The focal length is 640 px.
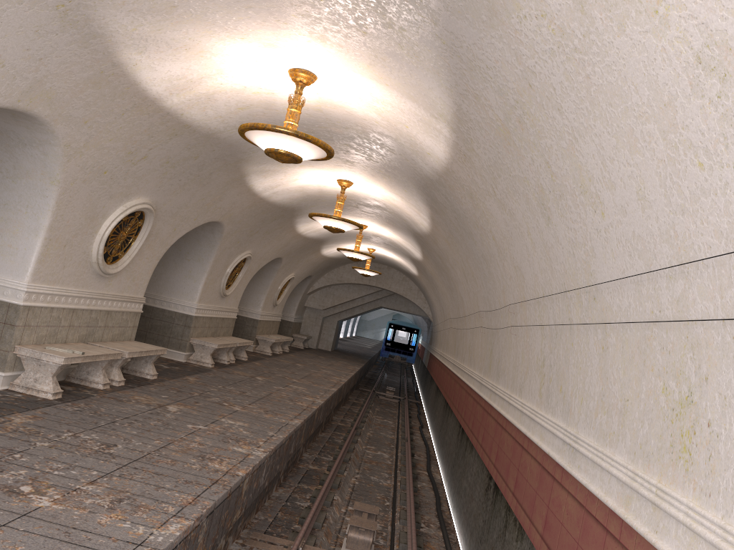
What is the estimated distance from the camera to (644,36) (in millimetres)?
2466

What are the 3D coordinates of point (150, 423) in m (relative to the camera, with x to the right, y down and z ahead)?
(-2.44, 1.67, 7.14)

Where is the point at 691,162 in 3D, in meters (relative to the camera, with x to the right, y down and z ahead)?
(1.26, -0.44, 2.46)

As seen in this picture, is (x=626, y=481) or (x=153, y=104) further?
(x=153, y=104)

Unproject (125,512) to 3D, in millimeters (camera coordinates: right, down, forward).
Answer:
(-1670, 1646, 4402)

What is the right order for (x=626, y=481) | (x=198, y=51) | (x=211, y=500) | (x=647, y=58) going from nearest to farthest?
(x=647, y=58)
(x=626, y=481)
(x=211, y=500)
(x=198, y=51)

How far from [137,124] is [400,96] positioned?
3.10 meters

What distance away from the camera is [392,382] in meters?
32.9

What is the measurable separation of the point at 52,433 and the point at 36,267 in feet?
7.59

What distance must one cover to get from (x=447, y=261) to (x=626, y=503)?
9.03 m

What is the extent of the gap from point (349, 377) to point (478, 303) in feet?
27.9

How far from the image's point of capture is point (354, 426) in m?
14.8

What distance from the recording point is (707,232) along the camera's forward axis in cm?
246

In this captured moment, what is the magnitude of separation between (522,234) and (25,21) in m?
4.37

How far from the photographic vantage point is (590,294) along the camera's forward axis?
4.08m

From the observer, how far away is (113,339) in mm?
9740

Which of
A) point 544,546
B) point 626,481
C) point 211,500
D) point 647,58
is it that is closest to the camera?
point 647,58

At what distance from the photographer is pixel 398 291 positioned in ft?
83.9

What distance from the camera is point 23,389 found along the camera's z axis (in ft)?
23.8

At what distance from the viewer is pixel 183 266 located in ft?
43.5

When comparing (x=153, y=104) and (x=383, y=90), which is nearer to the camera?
(x=383, y=90)

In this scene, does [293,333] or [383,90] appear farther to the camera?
[293,333]

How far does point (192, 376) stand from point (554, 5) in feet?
32.3
